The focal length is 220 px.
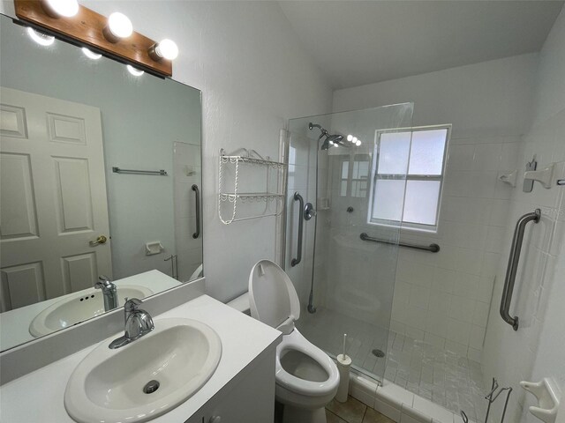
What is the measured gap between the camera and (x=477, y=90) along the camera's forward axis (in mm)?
1837

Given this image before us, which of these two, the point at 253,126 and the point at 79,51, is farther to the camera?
the point at 253,126

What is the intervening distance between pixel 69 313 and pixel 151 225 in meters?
0.42

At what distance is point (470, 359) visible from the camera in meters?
1.96

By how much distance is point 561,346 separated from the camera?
78 centimetres

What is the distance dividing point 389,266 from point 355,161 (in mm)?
927

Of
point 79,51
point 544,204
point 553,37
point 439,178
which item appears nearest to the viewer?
point 79,51

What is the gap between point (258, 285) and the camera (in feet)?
4.47

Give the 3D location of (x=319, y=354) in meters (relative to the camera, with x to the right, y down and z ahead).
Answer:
(0.22, 0.87, 1.34)

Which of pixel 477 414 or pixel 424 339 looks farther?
pixel 424 339

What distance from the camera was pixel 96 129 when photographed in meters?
0.83

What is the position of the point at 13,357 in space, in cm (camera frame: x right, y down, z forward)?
(-81, 44, 67)

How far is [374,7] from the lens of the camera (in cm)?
141

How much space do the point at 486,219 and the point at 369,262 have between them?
3.36 ft

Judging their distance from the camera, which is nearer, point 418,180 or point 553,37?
point 553,37

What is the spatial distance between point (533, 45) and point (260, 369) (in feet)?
8.77

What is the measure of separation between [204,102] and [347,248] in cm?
164

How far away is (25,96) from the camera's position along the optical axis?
2.21 ft

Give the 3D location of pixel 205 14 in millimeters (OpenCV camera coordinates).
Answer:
(-388, -991, 1111)

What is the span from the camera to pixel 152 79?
968 millimetres

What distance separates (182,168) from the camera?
1.11 m

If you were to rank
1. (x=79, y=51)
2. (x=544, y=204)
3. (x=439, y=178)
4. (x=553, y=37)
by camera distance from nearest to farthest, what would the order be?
(x=79, y=51) < (x=544, y=204) < (x=553, y=37) < (x=439, y=178)

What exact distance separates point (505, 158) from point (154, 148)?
97.7 inches
